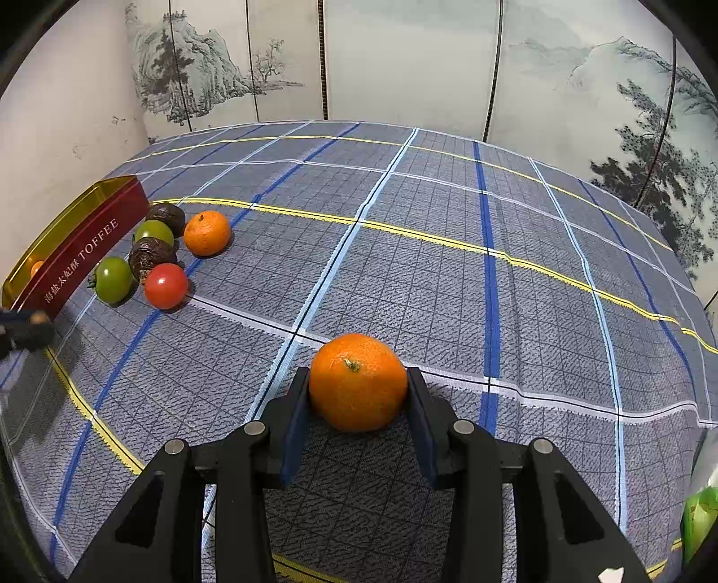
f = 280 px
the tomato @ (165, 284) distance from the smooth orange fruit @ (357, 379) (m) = 0.132
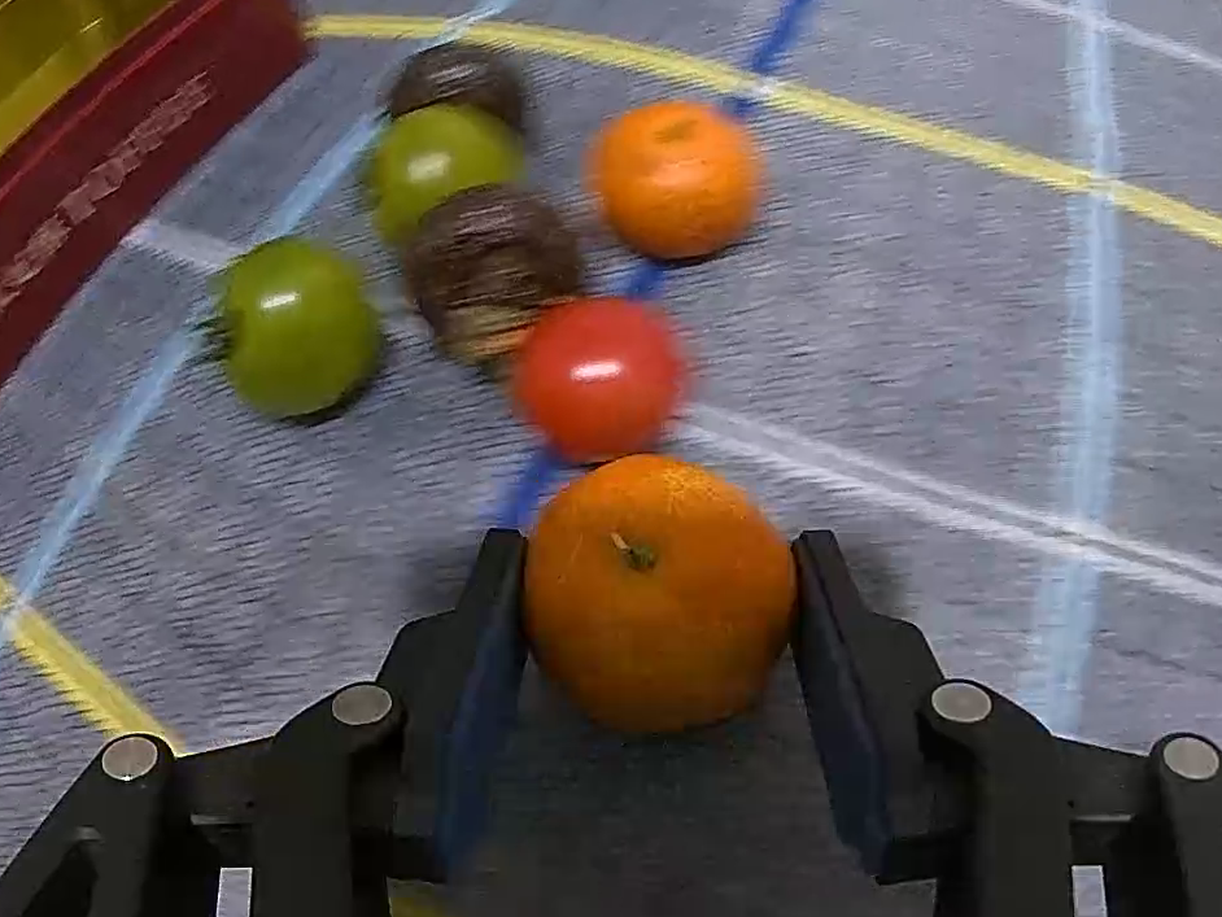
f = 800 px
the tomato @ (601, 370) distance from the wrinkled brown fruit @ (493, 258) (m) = 0.029
